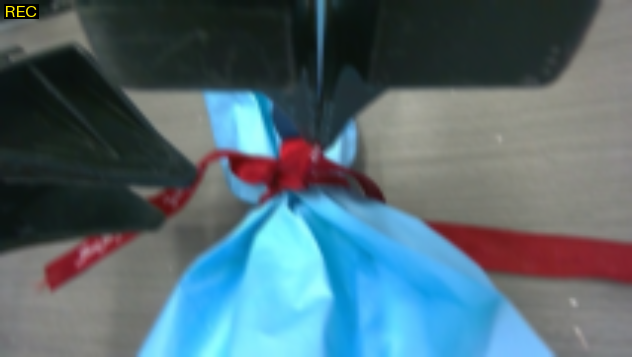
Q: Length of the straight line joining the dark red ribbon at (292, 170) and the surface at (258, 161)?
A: 29 mm
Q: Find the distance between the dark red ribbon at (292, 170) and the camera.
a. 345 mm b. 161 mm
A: b.
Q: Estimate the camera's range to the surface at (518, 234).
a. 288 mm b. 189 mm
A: b.
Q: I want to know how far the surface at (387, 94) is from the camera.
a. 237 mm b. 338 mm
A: a.
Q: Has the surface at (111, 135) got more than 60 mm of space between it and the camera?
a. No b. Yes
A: b.
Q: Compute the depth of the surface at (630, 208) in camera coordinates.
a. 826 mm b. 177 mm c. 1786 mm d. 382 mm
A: b.
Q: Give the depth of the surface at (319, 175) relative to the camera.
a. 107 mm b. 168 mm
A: b.
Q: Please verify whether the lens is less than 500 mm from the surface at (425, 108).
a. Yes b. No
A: a.
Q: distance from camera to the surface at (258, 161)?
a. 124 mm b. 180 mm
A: b.
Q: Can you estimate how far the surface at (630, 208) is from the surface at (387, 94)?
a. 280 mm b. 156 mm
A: b.
